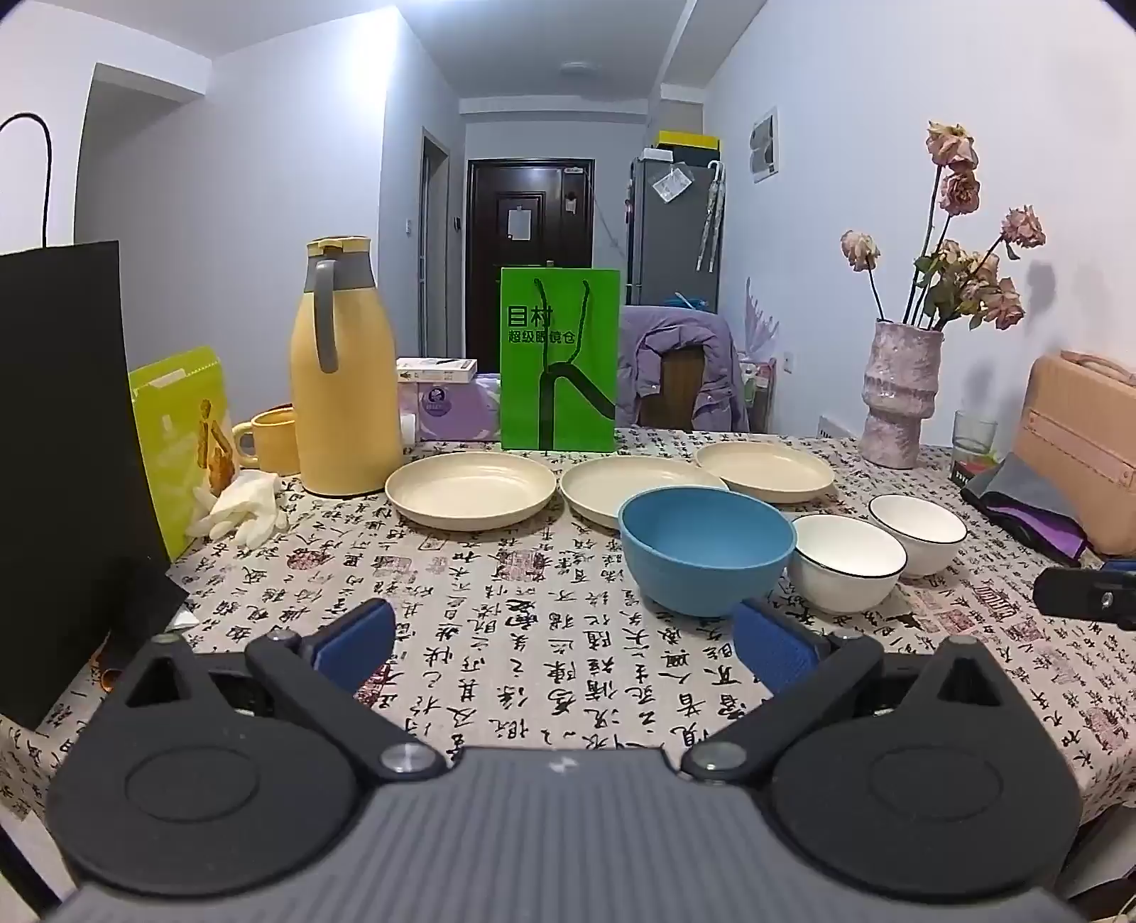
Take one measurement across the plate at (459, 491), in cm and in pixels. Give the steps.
Physical size ≈ 20.2 cm
Edge pixels: (385, 491), (554, 491)
Size in pixels = 554 − 385 = 169 px
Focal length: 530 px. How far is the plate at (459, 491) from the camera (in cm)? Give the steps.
Depth = focal length × physical size ÷ size in pixels = 530 × 20.2 ÷ 169 = 63.3 cm
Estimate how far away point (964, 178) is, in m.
0.488
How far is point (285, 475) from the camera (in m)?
0.693
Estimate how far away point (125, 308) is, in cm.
272.7
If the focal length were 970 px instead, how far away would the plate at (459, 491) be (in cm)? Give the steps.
Depth = focal length × physical size ÷ size in pixels = 970 × 20.2 ÷ 169 = 115.9 cm
